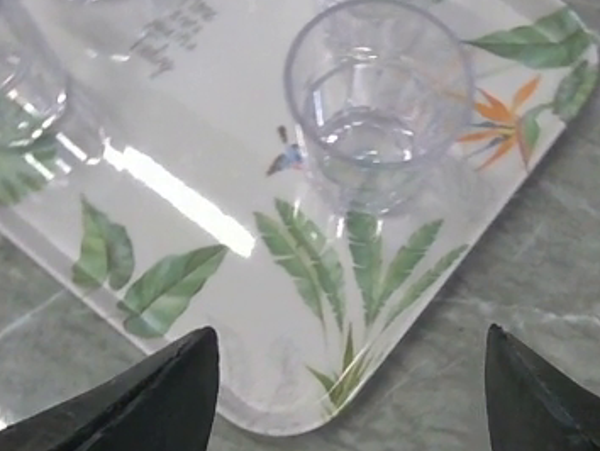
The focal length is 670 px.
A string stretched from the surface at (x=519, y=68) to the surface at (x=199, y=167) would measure 198 mm.
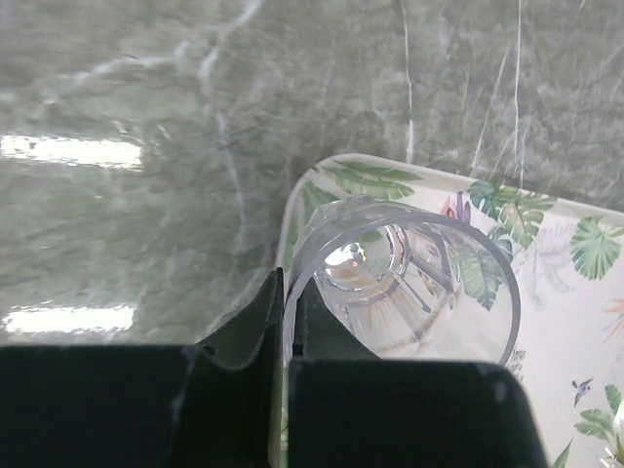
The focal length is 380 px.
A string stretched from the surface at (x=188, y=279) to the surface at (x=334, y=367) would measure 215 mm.
